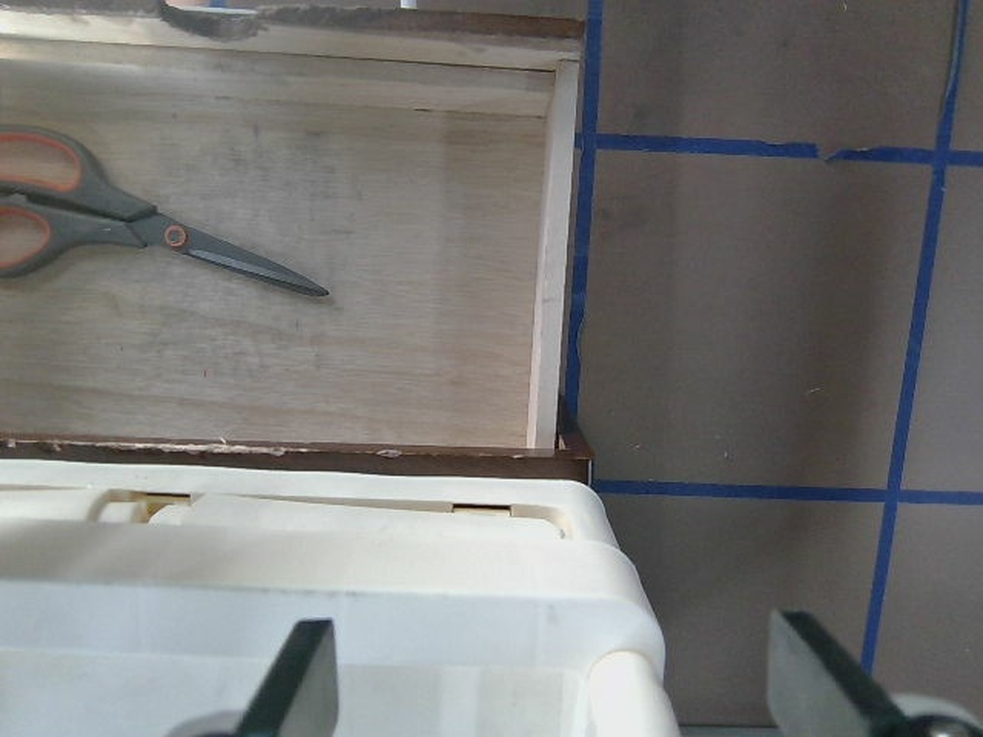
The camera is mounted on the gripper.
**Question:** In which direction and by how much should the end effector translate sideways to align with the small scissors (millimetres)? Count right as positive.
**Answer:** -232

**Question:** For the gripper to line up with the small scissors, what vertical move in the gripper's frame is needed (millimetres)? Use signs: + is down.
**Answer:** -115

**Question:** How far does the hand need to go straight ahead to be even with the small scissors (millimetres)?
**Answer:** 202

